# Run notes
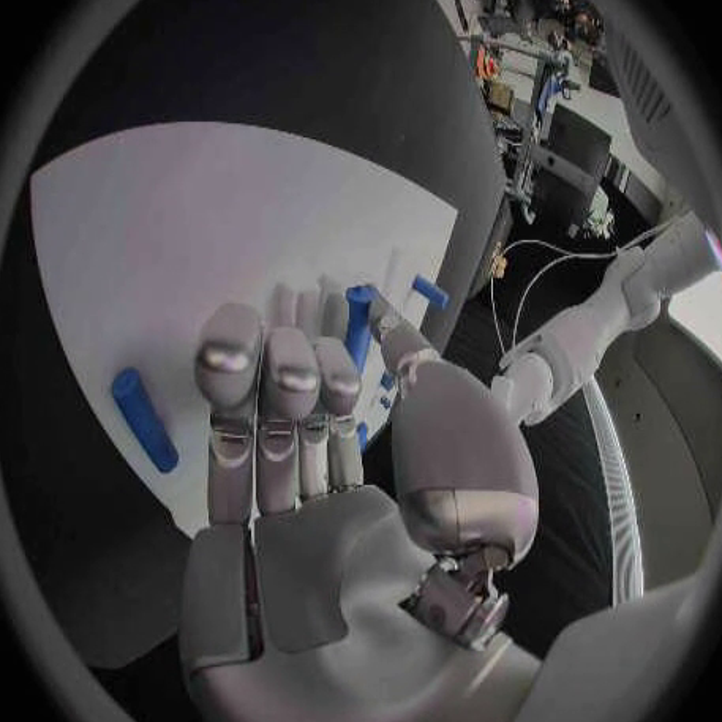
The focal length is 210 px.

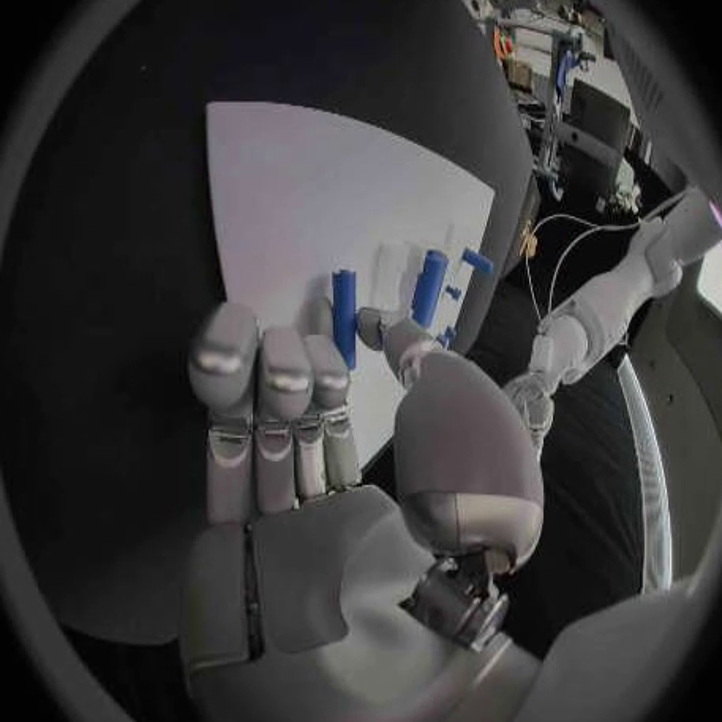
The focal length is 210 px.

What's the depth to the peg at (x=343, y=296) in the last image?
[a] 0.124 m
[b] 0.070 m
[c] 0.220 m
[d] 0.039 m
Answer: [a] 0.124 m
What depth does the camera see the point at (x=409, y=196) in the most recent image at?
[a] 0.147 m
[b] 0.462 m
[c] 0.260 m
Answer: [a] 0.147 m
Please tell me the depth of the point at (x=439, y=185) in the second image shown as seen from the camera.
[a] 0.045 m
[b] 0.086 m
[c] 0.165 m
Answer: [c] 0.165 m
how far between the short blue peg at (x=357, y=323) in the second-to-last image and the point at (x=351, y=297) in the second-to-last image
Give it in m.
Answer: 0.015 m
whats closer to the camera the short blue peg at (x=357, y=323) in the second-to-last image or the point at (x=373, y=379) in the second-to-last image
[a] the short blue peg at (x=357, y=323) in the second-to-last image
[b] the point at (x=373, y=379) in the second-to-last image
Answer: [a] the short blue peg at (x=357, y=323) in the second-to-last image
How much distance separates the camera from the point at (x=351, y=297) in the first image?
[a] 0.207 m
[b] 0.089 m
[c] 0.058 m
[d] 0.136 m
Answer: [d] 0.136 m
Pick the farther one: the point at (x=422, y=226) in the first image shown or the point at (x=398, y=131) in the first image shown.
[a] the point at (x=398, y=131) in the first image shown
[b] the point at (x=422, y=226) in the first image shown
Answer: [b] the point at (x=422, y=226) in the first image shown
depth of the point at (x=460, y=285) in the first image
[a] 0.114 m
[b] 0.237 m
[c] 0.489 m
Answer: [c] 0.489 m
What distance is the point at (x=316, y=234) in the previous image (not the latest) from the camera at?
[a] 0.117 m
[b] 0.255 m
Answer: [a] 0.117 m
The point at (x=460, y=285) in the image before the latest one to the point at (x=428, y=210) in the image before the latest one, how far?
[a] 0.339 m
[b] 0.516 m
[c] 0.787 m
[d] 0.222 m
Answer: [a] 0.339 m
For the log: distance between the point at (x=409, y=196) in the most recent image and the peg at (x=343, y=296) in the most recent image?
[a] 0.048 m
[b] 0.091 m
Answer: [b] 0.091 m
